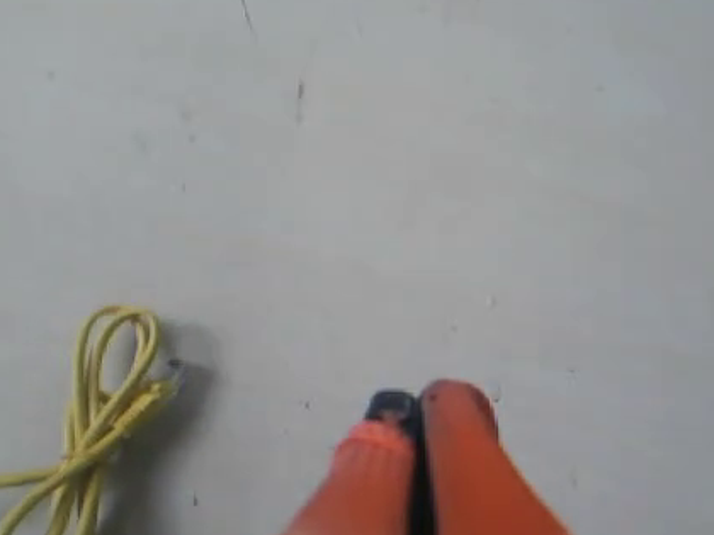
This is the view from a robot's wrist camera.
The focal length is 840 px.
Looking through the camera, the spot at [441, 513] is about 3.6in away.
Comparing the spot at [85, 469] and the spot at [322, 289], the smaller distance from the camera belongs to the spot at [85, 469].
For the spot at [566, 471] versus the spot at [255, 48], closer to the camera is the spot at [566, 471].
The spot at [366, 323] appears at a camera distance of 16.1in.
